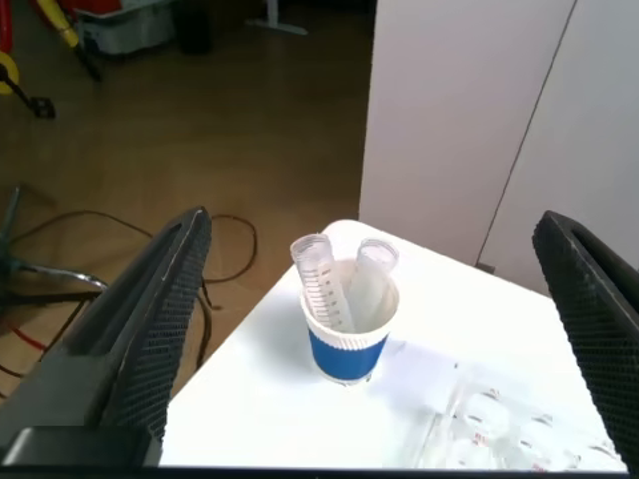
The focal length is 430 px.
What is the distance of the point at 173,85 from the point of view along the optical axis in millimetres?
2511

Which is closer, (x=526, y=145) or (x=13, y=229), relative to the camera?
(x=526, y=145)

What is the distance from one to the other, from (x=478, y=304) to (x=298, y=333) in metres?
0.186

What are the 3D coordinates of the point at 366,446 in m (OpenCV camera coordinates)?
(0.038, 0.163, 0.337)

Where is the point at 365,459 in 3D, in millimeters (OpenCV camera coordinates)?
(36, 170, 331)

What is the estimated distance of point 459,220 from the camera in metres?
1.266

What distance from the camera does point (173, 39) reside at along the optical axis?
9.771ft

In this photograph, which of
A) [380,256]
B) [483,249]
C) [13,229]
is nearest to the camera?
[380,256]

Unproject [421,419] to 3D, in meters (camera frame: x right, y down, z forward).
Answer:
(0.085, 0.149, 0.352)

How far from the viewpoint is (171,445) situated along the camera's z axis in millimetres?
341

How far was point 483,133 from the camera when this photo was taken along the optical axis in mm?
1064

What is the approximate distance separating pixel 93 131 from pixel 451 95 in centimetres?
186.0

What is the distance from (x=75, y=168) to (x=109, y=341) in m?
2.180

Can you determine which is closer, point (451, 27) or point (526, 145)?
point (451, 27)

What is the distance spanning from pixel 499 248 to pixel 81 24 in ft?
9.091

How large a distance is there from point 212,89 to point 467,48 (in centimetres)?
186.8

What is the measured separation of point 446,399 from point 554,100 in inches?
33.55

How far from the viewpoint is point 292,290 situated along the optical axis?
17.74 inches

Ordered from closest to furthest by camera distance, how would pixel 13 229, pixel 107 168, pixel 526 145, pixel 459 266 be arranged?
1. pixel 459 266
2. pixel 526 145
3. pixel 13 229
4. pixel 107 168

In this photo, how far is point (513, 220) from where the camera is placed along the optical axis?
1.199 m

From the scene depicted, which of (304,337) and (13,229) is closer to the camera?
(304,337)

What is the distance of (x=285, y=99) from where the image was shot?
239.1 cm

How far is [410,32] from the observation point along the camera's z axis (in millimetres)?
935
